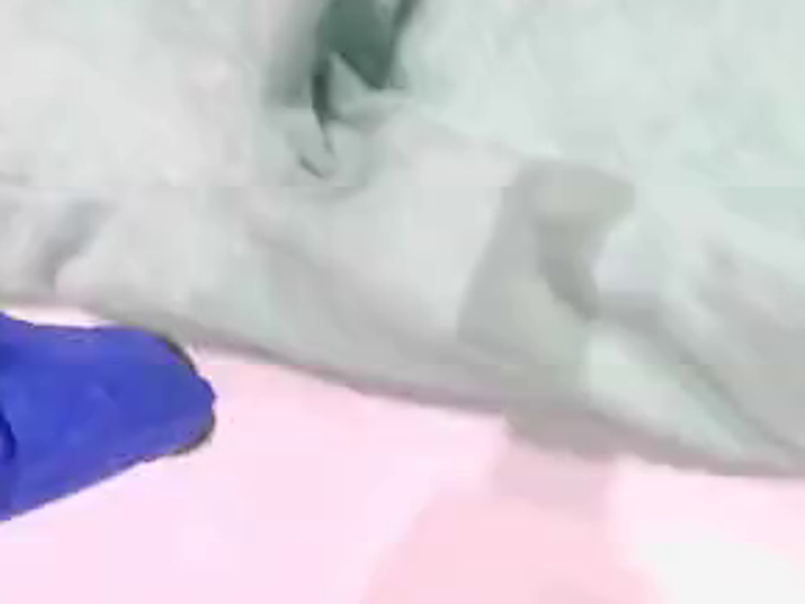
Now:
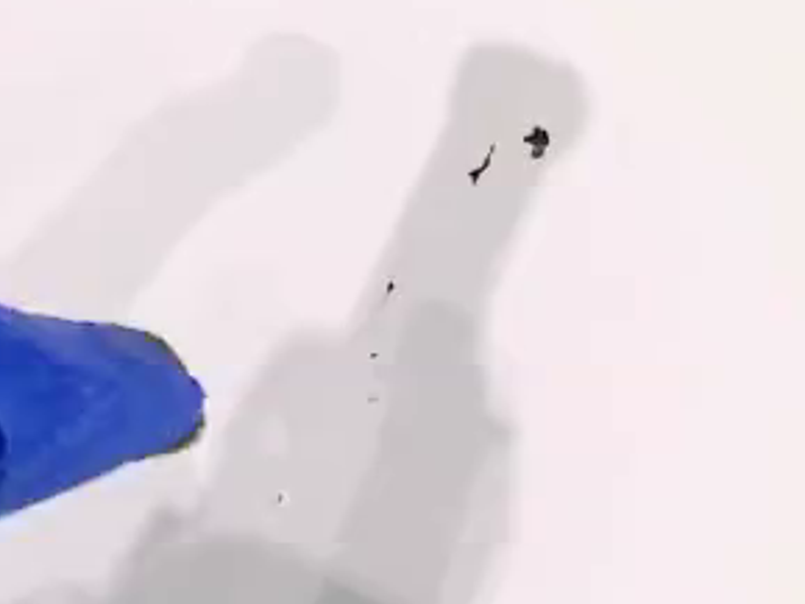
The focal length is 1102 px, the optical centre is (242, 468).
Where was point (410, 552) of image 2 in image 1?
out of view
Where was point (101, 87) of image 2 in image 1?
out of view
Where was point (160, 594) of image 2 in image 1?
out of view
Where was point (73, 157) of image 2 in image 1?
out of view
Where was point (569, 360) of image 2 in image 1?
out of view
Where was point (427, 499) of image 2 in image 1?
out of view
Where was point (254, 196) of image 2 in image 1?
out of view
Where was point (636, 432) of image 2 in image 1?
out of view
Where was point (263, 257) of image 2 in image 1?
out of view
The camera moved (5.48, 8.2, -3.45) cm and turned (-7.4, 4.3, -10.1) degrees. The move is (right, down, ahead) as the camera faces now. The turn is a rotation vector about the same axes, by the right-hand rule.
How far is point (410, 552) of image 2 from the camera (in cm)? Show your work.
Same point in image 1: out of view, so can't triangulate
Estimated depth ~ 15.0 cm
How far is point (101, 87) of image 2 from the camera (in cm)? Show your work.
Same point in image 1: out of view, so can't triangulate
Estimated depth ~ 18.0 cm
